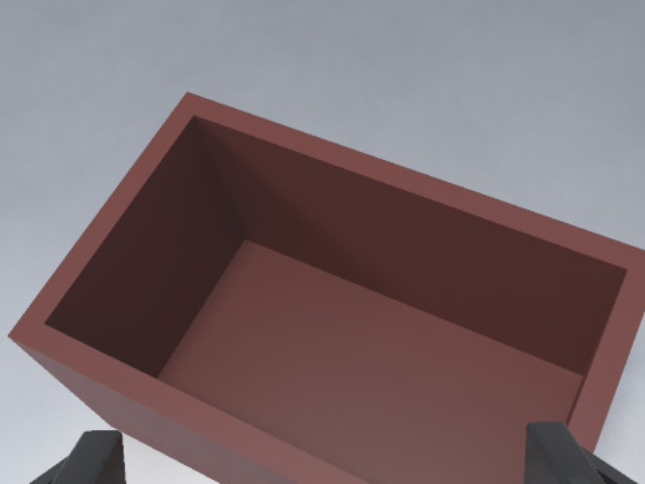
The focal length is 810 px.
| direct distance the bin at <331, 312>–point <356, 108> | 3 in |
| distance camera to the bin at <331, 312> | 10 in |
| lens-to-point <42, 116> distance | 13 in |
| range point <290, 425> to point <403, 270> | 2 in |
